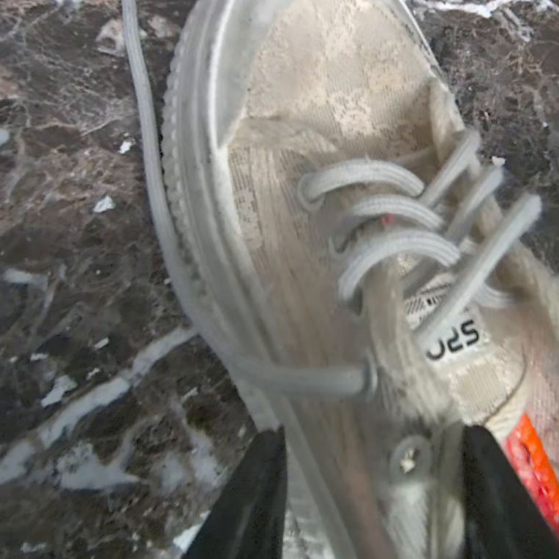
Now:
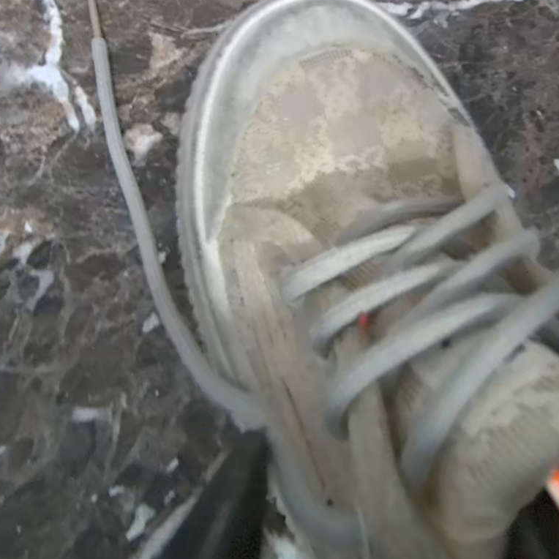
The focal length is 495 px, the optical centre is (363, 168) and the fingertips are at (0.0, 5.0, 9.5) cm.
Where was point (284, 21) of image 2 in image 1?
out of view
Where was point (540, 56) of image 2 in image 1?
[494, 68]
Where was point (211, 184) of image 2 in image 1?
[227, 95]
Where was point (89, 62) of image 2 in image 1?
out of view
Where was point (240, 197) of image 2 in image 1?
[256, 112]
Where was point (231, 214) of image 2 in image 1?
[247, 125]
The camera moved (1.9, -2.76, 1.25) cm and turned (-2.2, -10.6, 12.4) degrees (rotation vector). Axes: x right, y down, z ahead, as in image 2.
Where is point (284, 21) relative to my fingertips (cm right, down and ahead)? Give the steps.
Same point in image 1: out of view, so can't triangulate
Depth ≈ 14.5 cm
Right of the camera ≈ -2.3 cm
Down from the camera ≈ -4.0 cm
Offset = (right, down, depth) - fingertips = (-2.3, -4.0, 14.5) - (0.0, 5.0, 9.5) = (-2.3, -9.0, 5.0) cm
Between the fingers? no
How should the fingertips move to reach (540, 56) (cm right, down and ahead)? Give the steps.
Same point in image 1: (494, 68)
Lens distortion: small
Without the rotation = (494, 68) rotated by (2.2, 10.6, -12.4) degrees = (570, 3)
Shift in y = 3 - 56 = -53 px
Pixels from centre = 3 - 168 = -165 px
Depth = (focal length · move down - pixels from centre · move ahead) / shift = (495 · (-2.76) - (-165) · 1.25) / (-53) = (-1366.2 - (-206.25)) / (-53) = -1159.95 / (-53) = 21.9 cm
Right of the camera ≈ 7.8 cm
Down from the camera ≈ -4.7 cm
Offset = (right, down, depth) - fingertips = (7.8, -4.7, 21.9) - (0.0, 5.0, 9.5) = (7.8, -9.7, 12.4) cm
Between the fingers? no
